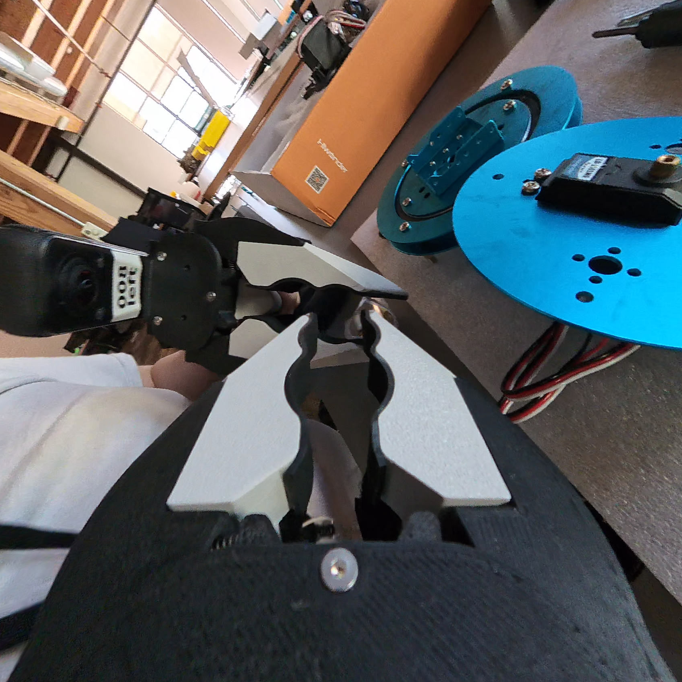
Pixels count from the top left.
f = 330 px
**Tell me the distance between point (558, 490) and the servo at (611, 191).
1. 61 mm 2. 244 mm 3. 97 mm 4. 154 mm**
3

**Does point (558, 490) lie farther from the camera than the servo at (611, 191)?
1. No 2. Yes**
1

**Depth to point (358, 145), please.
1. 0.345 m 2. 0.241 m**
1

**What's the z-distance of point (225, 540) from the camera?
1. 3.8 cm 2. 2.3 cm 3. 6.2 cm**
3

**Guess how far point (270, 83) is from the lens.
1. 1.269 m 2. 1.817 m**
1

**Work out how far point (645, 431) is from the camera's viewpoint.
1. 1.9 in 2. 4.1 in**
2

